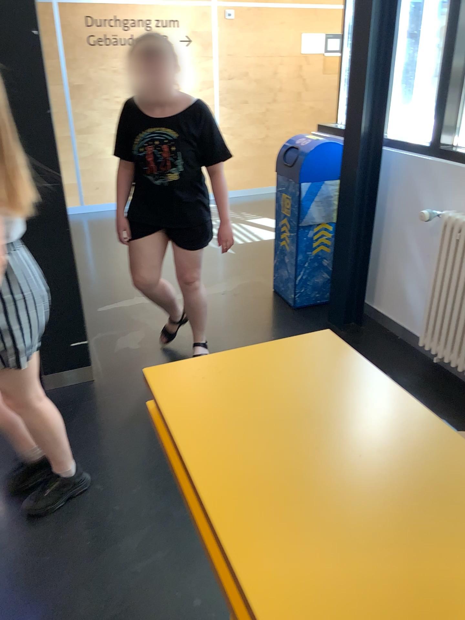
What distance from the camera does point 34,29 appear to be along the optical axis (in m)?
2.07

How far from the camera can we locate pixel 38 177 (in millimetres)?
1995

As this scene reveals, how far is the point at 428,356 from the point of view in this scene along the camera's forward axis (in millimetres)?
2828

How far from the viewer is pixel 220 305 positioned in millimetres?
3557

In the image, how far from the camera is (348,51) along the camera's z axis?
262cm

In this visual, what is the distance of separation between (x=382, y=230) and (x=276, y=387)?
7.51 ft

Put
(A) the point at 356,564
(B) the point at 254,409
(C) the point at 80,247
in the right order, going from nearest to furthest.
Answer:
(A) the point at 356,564, (B) the point at 254,409, (C) the point at 80,247

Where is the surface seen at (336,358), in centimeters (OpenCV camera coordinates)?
(25, 13, 121)

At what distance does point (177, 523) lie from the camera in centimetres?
189

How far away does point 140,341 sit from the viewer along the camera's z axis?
122 inches

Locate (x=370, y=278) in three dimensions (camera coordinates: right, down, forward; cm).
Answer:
(90, -16, 334)

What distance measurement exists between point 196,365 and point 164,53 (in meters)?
1.64

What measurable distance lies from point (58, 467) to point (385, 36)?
2.48 metres

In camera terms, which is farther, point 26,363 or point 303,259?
point 303,259

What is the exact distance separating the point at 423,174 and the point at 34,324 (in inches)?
82.3

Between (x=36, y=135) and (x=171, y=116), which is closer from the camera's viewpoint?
(x=36, y=135)

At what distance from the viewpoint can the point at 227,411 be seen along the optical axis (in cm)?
104

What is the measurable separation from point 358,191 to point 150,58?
4.34ft

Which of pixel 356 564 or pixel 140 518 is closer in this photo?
pixel 356 564

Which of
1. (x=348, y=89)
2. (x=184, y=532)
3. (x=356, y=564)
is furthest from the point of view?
(x=348, y=89)

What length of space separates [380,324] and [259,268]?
1216 millimetres

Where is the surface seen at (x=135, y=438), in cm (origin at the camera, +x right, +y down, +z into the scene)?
(-43, 60, 231)

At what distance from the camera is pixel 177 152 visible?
7.79ft
